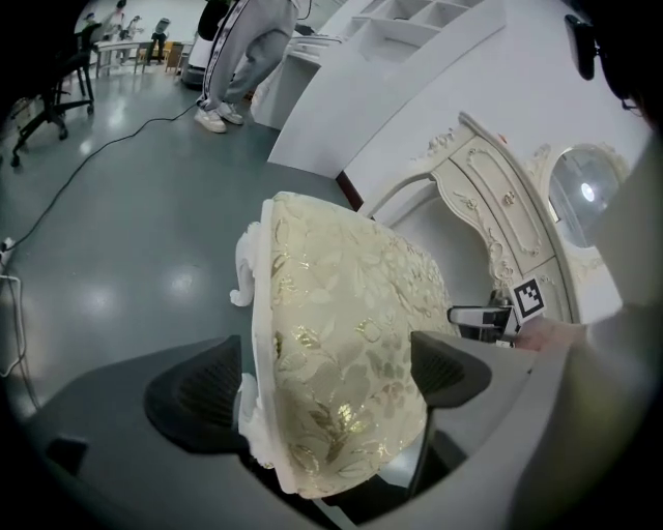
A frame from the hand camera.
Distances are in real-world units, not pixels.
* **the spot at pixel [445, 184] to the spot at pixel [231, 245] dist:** 28.7 in
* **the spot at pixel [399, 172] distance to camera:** 18.1 in
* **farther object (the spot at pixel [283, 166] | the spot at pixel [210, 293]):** the spot at pixel [283, 166]
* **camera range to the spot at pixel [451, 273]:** 29.5 in
